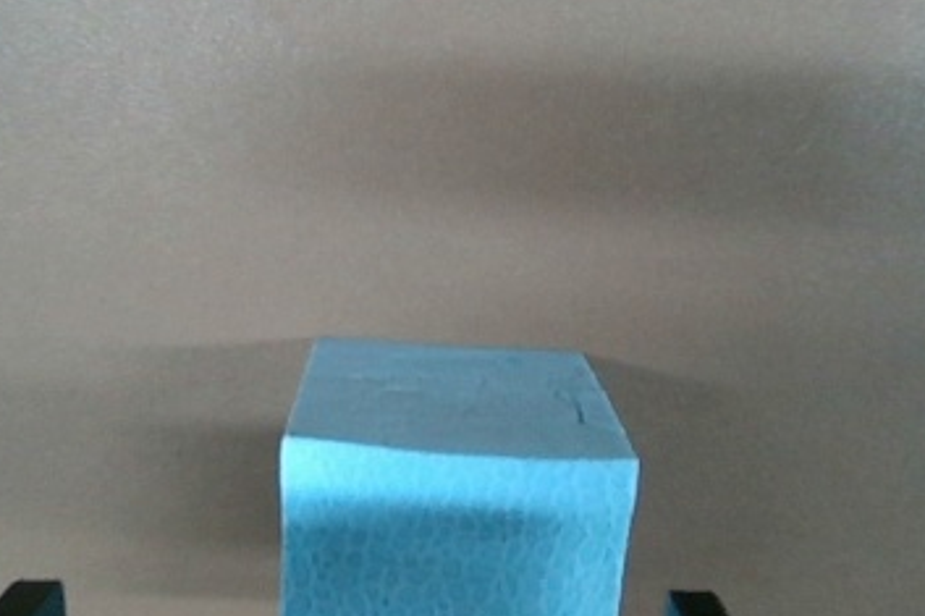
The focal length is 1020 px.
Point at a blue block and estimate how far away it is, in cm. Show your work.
Location: (459, 483)
Endpoints: (285, 545), (622, 561)
Size in the image = √((622 − 285)² + (561 − 545)²) = 337 px
Real size ≈ 5.6 cm
Depth = focal length × real size ÷ size in the image = 1020 × 5.6 ÷ 337 = 16.9 cm
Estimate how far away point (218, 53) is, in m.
0.21
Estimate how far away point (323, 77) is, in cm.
21.2
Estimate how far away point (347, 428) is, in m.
0.17
